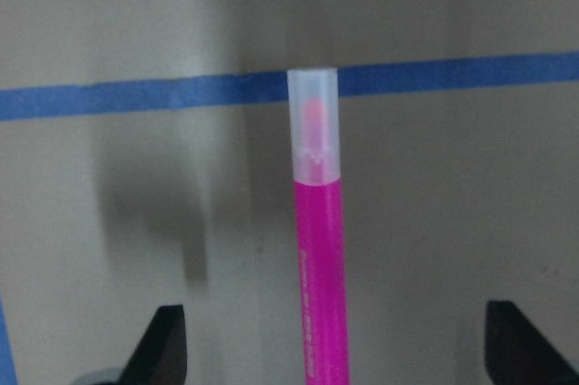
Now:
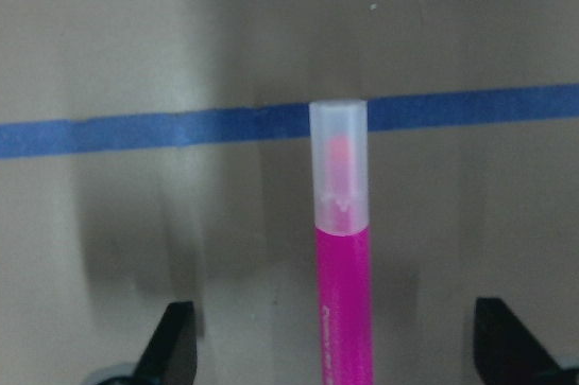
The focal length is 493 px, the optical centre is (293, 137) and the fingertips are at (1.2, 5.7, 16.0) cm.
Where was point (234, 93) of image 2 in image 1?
[221, 62]
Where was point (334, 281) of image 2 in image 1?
[310, 227]
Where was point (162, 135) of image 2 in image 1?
[158, 98]
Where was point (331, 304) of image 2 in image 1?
[308, 248]
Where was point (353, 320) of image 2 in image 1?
[327, 263]
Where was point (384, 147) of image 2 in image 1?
[355, 111]
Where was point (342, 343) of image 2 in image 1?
[317, 284]
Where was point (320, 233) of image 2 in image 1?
[297, 184]
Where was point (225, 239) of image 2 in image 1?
[215, 191]
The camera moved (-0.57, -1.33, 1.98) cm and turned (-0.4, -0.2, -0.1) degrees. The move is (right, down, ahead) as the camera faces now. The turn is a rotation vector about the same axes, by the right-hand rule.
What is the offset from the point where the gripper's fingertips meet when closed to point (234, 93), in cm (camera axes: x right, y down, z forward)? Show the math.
Same point in image 1: (221, 62)
Lens distortion: small
Corrected for the turn = (221, 62) rotated by (0.4, 0.2, 0.1) degrees = (223, 58)
Shift in y = 58 − 93 = -35 px
Pixels from centre = 58 − 137 = -79 px
Depth = (focal length × move down − pixels from centre × move ahead) / shift = (493 × (-1.33) − (-79) × 1.98) / (-35) = (-655.69 − (-156.42)) / (-35) = -499.27 / (-35) = 14.3 cm
Right of the camera = (x − centre x) × depth / focal length = (234 − 293) × 14.3 / 493 = -1.7 cm
Down from the camera = (y − centre y) × depth / focal length = (93 − 137) × 14.3 / 493 = -1.3 cm
Offset = (right, down, depth) − fingertips = (-1.7, -1.3, 14.3) − (1.2, 5.7, 16.0) = (-2.9, -7.0, -1.7) cm
Between the fingers? no
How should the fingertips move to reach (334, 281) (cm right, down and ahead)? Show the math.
Same point in image 1: (310, 227)
Lens distortion: small
Corrected for the turn = (310, 227) rotated by (0.4, 0.2, 0.1) degrees = (312, 223)
Shift in y = 223 − 281 = -58 px
Pixels from centre = 223 − 137 = 86 px
Depth = (focal length × move down − pixels from centre × move ahead) / shift = (493 × (-1.33) − 86 × 1.98) / (-58) = (-655.69 − 170.28) / (-58) = -825.97 / (-58) = 14.2 cm
Right of the camera = (x − centre x) × depth / focal length = (334 − 293) × 14.2 / 493 = 1.2 cm
Down from the camera = (y − centre y) × depth / focal length = (281 − 137) × 14.2 / 493 = 4.1 cm
Offset = (right, down, depth) − fingertips = (1.2, 4.1, 14.2) − (1.2, 5.7, 16.0) = (0.0, -1.6, -1.8) cm
Between the fingers? maybe
